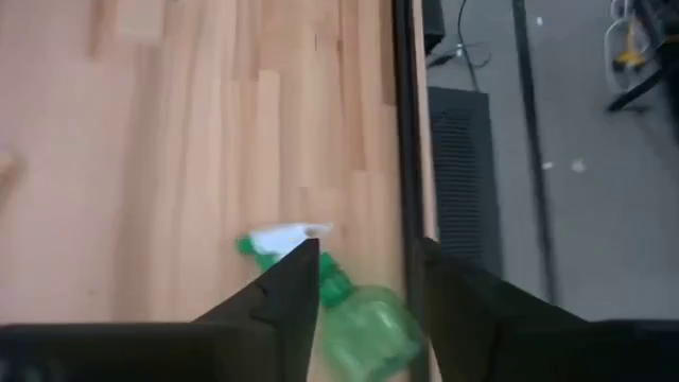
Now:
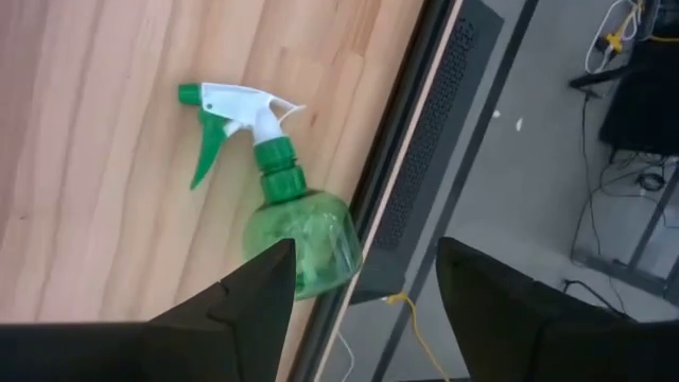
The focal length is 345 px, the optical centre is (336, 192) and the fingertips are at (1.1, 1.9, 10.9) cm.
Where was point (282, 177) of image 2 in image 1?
[329, 284]
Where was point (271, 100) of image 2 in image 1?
[304, 228]
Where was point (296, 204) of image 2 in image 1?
[347, 301]
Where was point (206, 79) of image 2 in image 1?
[254, 229]
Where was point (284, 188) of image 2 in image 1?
[334, 291]
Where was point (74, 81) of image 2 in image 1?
[169, 260]
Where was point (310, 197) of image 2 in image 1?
[357, 293]
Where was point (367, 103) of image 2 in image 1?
[383, 203]
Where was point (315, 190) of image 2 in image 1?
[360, 286]
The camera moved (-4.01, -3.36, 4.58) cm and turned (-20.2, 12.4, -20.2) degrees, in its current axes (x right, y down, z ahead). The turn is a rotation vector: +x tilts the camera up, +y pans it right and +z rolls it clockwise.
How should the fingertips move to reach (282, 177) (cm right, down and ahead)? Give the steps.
Match in image 1: (329, 284)
Lens distortion: small
Without the rotation = (329, 284) rotated by (20.2, -12.4, 20.2) degrees = (244, 142)
Shift in x = 244 − 282 = -38 px
Pixels from centre = 244 − 336 = -92 px
Depth = (focal length × move right − pixels from centre × move ahead) / shift = (345 × (-4.01) − (-92) × 4.58) / (-38) = (-1383.45 − (-421.36)) / (-38) = -962.09 / (-38) = 25.3 cm
Right of the camera = (x − centre x) × depth / focal length = (282 − 336) × 25.3 / 345 = -4.0 cm
Down from the camera = (y − centre y) × depth / focal length = (177 − 192) × 25.3 / 345 = -1.1 cm
Offset = (right, down, depth) − fingertips = (-4.0, -1.1, 25.3) − (1.1, 1.9, 10.9) = (-5.1, -3.0, 14.4) cm
Between the fingers? no
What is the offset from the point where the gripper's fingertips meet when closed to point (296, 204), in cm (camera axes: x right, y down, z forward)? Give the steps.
Match in image 1: (347, 301)
Lens distortion: small
Without the rotation = (347, 301) rotated by (20.2, -12.4, 20.2) degrees = (257, 163)
Shift in y = 163 − 204 = -41 px
Pixels from centre = 163 − 192 = -29 px
Depth = (focal length × move down − pixels from centre × move ahead) / shift = (345 × (-3.36) − (-29) × 4.58) / (-41) = (-1159.2 − (-132.82)) / (-41) = -1026.38 / (-41) = 25.0 cm
Right of the camera = (x − centre x) × depth / focal length = (296 − 336) × 25.0 / 345 = -2.9 cm
Down from the camera = (y − centre y) × depth / focal length = (204 − 192) × 25.0 / 345 = 0.9 cm
Offset = (right, down, depth) − fingertips = (-2.9, 0.9, 25.0) − (1.1, 1.9, 10.9) = (-4.0, -1.0, 14.1) cm
Between the fingers? no
